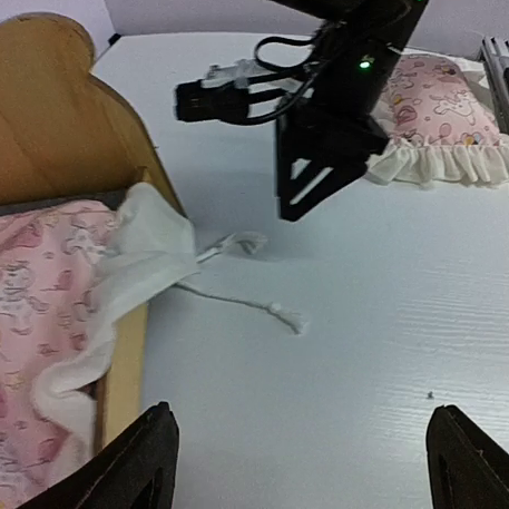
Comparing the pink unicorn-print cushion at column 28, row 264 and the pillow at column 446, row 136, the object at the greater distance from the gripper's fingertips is the pillow.
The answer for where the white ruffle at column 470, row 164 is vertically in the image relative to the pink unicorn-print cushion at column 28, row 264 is up.
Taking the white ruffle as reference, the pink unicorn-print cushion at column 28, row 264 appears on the left side in the photo.
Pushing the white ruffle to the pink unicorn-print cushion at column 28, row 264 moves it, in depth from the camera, closer
